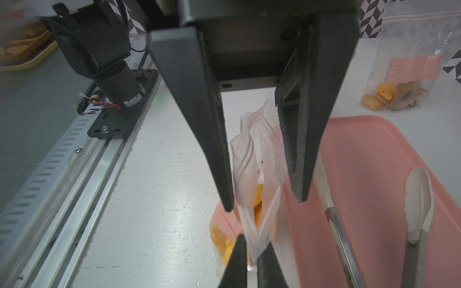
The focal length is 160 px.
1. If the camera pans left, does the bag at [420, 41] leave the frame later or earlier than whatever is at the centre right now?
earlier
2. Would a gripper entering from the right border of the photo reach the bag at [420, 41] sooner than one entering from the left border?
yes
